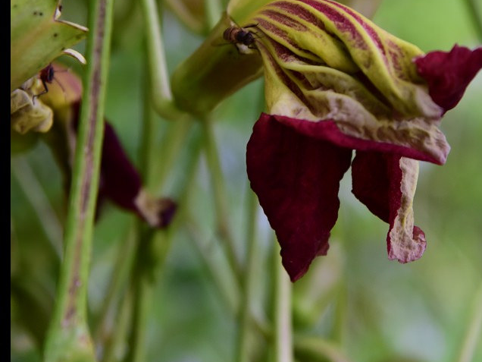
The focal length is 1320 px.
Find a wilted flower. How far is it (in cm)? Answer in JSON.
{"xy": [345, 118], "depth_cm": 38.5}
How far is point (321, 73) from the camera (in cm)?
39.7
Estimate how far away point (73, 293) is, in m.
0.40
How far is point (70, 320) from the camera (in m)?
0.40
